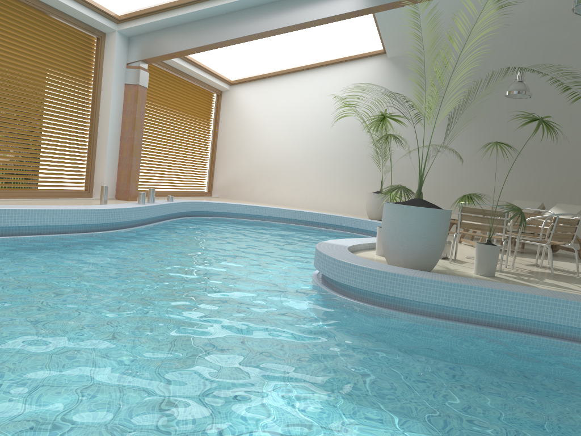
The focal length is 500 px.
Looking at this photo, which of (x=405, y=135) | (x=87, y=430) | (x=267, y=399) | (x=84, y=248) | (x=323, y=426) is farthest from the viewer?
(x=405, y=135)

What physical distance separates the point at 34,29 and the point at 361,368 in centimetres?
768

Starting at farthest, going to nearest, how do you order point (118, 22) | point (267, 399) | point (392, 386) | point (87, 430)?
point (118, 22) > point (392, 386) > point (267, 399) > point (87, 430)

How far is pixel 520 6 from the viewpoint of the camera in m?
10.4

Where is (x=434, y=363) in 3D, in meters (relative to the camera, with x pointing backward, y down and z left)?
(-3.10, 0.90, -0.89)

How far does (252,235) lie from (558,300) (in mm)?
5387

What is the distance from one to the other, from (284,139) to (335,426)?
1210cm

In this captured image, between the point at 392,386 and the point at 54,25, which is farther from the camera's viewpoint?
the point at 54,25

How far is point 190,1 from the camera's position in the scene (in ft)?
28.0

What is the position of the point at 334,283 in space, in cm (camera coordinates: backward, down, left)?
(-492, 64, -43)

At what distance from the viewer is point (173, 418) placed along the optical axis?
81.3 inches

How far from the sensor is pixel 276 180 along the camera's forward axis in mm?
13979

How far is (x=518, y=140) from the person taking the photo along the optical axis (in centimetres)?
1229

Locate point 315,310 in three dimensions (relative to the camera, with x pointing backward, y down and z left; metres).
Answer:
(-4.04, 0.75, -0.20)

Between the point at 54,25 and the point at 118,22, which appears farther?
the point at 118,22

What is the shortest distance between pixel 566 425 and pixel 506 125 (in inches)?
440

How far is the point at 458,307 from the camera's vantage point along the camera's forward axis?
422 cm

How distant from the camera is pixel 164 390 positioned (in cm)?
231

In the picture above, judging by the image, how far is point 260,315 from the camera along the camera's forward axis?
3.72 meters

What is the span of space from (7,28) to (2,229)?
3.44 m

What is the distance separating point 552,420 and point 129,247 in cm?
484

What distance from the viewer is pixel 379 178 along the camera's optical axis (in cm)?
1322

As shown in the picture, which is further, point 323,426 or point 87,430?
point 323,426
